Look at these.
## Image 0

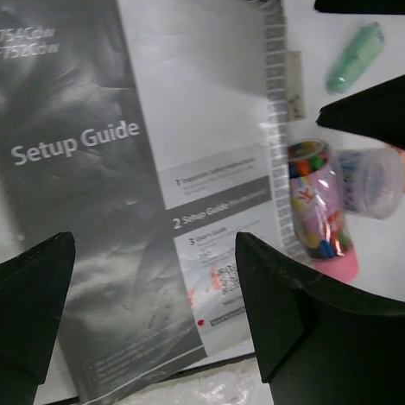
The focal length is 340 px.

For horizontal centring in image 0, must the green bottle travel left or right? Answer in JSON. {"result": "left"}
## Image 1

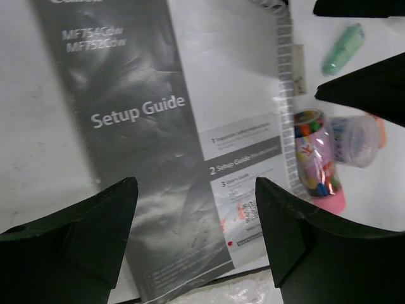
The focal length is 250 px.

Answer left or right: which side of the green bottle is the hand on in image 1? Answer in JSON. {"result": "left"}
